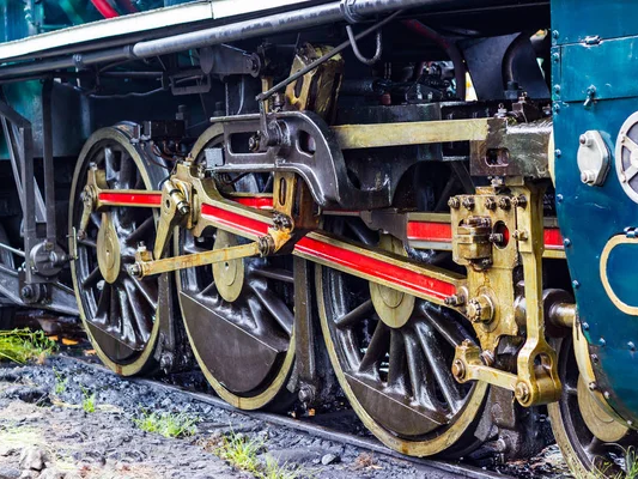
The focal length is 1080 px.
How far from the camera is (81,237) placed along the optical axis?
6.51m

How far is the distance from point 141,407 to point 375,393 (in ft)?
4.81

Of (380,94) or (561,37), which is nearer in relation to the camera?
(561,37)

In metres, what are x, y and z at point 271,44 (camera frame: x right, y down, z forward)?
(-0.21, -0.86, 4.74)

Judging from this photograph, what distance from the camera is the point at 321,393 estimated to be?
4.79m

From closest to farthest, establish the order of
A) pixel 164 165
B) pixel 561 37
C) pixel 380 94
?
pixel 561 37 < pixel 380 94 < pixel 164 165

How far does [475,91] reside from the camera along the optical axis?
15.4ft

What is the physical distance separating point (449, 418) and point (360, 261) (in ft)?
2.30

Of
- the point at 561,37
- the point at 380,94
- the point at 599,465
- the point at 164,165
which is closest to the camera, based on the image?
the point at 561,37

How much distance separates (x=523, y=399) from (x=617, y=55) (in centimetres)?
112

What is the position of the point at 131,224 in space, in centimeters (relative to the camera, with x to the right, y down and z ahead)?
(-107, -9, 614)

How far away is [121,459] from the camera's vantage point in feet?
14.3

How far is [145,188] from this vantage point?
6.09 meters

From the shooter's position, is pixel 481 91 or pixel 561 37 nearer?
pixel 561 37

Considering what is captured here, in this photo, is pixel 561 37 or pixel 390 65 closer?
pixel 561 37

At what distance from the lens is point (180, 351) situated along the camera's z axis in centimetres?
578

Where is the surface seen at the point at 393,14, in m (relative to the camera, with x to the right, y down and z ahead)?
(0.26, -0.78, 3.72)

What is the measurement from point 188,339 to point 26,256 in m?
1.39

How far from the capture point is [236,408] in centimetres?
532

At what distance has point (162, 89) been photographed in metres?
5.79

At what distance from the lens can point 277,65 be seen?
15.7 feet

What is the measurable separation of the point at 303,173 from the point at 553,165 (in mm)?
1381

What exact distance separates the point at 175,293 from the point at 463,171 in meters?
2.21
